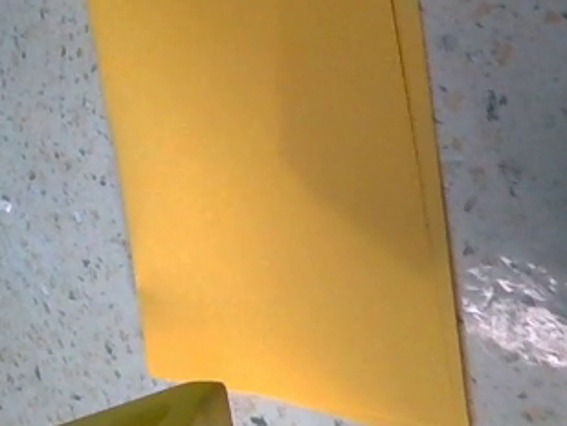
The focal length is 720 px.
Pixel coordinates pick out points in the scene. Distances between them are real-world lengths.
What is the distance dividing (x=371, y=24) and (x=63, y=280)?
5.99 inches

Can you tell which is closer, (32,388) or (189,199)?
(189,199)

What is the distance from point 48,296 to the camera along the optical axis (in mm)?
248

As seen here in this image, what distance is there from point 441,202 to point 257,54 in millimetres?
52

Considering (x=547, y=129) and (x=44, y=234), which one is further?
(x=44, y=234)

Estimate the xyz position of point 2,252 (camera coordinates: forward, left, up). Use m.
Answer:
(0.272, 0.097, -0.013)

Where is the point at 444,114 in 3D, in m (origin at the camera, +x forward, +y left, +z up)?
(0.113, -0.026, 0.016)

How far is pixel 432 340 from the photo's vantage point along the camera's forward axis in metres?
0.125

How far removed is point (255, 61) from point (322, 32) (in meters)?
0.020

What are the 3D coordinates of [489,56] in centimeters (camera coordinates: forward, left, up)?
(10.4, -3.1, 2.4)

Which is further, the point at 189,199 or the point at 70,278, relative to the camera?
the point at 70,278

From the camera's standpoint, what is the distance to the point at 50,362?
259 millimetres

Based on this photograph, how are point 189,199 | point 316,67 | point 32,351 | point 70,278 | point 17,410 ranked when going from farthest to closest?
point 17,410, point 32,351, point 70,278, point 189,199, point 316,67

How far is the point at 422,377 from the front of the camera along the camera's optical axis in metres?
0.129

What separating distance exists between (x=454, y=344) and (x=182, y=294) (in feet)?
0.272

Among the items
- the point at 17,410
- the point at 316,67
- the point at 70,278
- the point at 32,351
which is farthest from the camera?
the point at 17,410

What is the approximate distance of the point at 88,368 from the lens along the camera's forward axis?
23.6 cm

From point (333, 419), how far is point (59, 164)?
11.9 cm

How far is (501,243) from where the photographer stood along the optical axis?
0.110 metres

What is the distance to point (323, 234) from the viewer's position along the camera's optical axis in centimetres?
14.1

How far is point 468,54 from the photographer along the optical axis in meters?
0.107

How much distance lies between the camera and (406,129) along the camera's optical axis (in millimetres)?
120

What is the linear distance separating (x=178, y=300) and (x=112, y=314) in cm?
3.8
